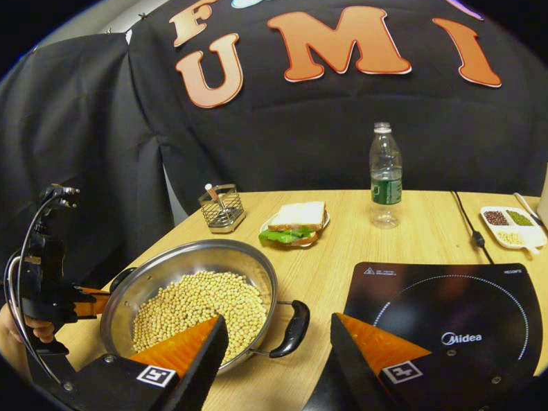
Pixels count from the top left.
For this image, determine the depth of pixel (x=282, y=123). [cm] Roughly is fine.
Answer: ~63 centimeters
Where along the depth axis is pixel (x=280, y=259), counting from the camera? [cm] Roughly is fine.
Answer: ~40 centimeters
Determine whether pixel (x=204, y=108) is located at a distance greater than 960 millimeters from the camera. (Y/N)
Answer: N
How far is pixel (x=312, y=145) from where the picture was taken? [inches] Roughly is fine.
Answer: ~25 inches
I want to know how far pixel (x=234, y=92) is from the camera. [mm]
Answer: ~603 millimeters
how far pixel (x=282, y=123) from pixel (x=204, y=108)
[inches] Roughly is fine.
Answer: ~12 inches
